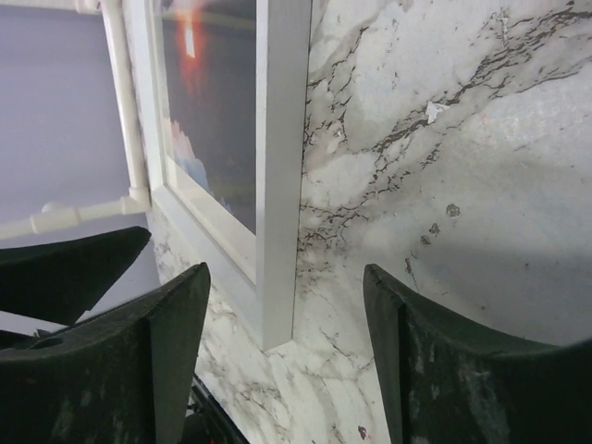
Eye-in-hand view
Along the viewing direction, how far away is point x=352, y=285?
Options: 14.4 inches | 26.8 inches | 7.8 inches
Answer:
7.8 inches
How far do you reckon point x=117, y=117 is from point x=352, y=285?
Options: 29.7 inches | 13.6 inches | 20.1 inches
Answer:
29.7 inches
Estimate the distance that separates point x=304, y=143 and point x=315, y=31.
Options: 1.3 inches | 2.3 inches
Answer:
2.3 inches
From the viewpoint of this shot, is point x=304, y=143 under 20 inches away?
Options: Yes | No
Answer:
Yes
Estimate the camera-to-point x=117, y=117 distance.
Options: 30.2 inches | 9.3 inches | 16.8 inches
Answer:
30.2 inches
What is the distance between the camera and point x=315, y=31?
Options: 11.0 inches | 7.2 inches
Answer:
7.2 inches
